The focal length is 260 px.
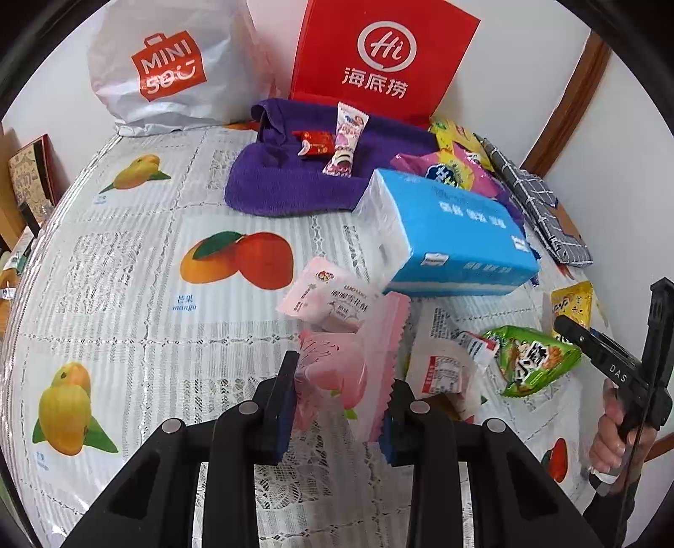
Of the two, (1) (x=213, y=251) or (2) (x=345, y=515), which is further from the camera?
(1) (x=213, y=251)

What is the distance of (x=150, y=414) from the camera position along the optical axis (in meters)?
0.107

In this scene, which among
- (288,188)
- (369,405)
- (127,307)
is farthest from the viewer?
(288,188)

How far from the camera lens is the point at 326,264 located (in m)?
0.182

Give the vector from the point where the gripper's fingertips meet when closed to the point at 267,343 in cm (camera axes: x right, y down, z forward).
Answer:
(-3.9, -0.5, 2.0)

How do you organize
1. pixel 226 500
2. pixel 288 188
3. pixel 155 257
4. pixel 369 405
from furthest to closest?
pixel 288 188, pixel 155 257, pixel 369 405, pixel 226 500

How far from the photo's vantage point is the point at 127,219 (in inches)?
6.63

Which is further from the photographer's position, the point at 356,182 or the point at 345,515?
the point at 356,182

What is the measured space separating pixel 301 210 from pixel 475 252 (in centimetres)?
13.9

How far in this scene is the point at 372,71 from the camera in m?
0.263

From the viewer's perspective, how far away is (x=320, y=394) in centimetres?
9.5

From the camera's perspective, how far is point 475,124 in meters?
0.452

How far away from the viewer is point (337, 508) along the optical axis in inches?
4.08

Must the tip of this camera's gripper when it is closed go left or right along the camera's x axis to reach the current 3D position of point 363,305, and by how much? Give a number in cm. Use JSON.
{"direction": "right", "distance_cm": 2.0}

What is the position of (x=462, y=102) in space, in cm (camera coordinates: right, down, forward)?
(28.9, -42.2, 40.4)

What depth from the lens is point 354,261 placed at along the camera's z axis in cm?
20.2

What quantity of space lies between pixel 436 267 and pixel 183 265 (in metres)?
0.173

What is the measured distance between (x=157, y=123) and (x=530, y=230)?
606mm

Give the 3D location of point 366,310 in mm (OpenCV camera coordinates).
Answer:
(21, 11, 158)

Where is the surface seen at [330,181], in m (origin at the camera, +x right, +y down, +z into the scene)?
(-0.001, -0.090, 0.194)

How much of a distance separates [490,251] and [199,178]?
10.44 inches

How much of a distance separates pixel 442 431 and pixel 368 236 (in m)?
0.159

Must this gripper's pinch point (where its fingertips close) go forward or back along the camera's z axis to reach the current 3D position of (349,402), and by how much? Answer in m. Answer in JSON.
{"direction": "back", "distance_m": 0.037}

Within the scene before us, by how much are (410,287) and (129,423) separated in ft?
0.668

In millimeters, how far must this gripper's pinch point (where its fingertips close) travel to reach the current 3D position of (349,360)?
37

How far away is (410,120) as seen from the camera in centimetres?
33.4

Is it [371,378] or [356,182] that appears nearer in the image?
[371,378]
